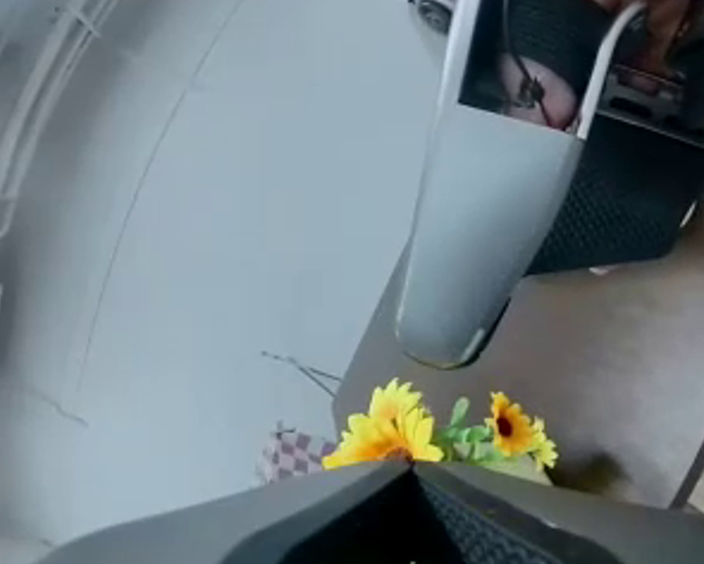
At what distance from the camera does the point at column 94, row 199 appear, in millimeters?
Close to 2107 mm.

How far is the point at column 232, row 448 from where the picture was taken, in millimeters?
Approximately 2513 mm.

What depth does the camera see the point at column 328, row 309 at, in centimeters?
Approximately 237.5 cm.

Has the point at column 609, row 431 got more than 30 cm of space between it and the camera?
no

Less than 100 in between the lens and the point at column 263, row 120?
yes

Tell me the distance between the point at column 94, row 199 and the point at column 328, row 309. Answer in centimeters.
167.0 cm

